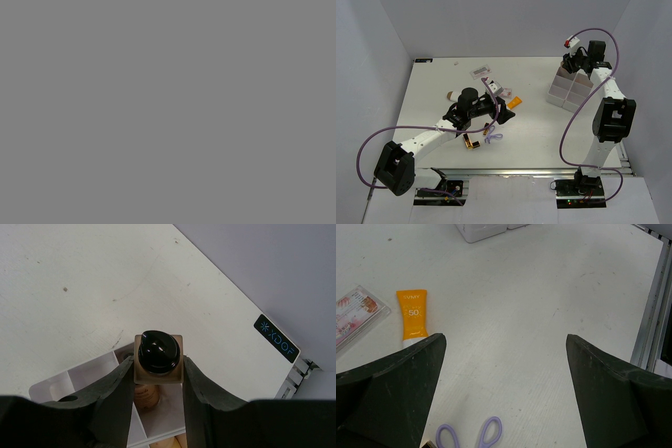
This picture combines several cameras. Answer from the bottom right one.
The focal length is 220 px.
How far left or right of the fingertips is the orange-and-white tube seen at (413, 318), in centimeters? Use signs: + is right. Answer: -14.1
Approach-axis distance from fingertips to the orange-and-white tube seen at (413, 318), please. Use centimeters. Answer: 11.9
